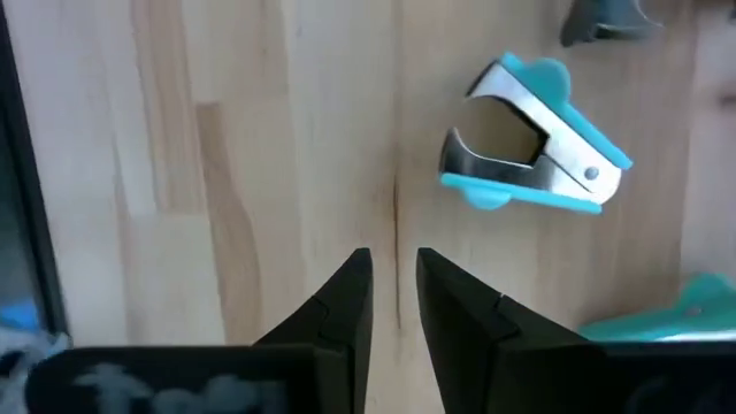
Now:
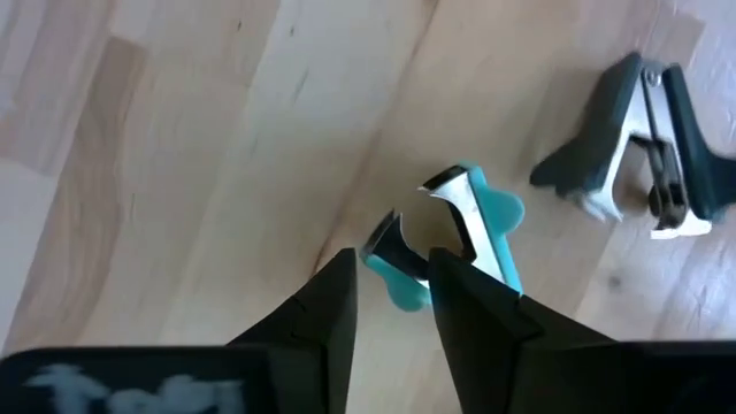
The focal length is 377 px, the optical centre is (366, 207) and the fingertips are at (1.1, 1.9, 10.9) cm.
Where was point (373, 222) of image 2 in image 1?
[436, 150]
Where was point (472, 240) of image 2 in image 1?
[536, 122]
